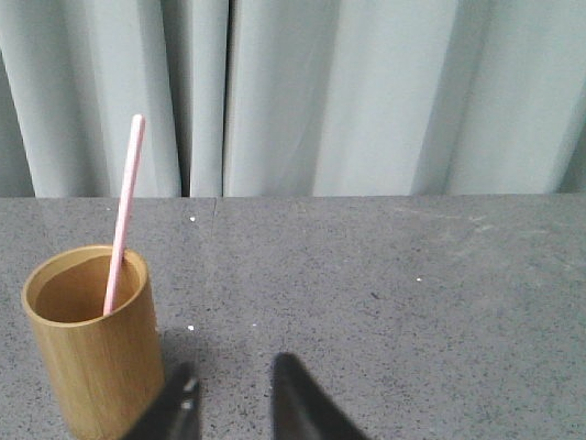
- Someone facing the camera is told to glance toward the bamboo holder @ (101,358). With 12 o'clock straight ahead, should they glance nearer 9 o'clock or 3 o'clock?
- 3 o'clock
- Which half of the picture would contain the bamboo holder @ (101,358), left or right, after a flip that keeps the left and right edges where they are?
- left
